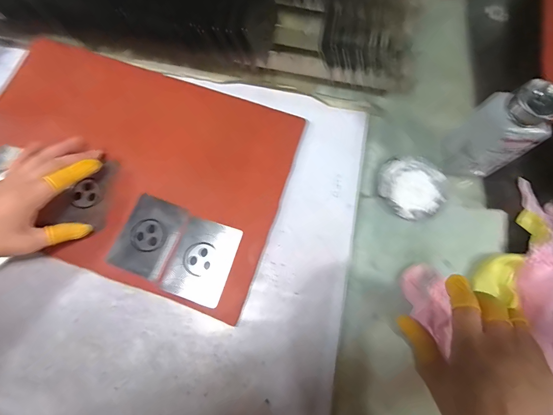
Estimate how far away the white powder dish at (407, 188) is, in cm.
38.4
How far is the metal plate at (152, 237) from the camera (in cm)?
35.1
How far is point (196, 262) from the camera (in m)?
0.342
